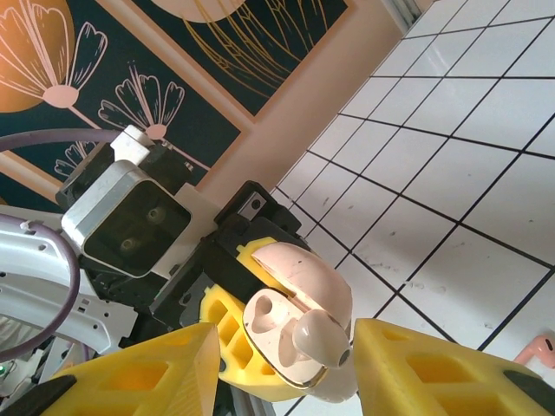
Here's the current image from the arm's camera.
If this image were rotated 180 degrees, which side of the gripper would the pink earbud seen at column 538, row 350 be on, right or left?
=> left
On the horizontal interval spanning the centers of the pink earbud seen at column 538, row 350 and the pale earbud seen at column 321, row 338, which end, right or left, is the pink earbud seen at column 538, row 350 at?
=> right
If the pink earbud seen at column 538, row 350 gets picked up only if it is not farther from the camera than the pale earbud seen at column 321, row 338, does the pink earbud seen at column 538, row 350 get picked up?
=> no
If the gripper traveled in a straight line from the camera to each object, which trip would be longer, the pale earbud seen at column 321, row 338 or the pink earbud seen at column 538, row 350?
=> the pink earbud
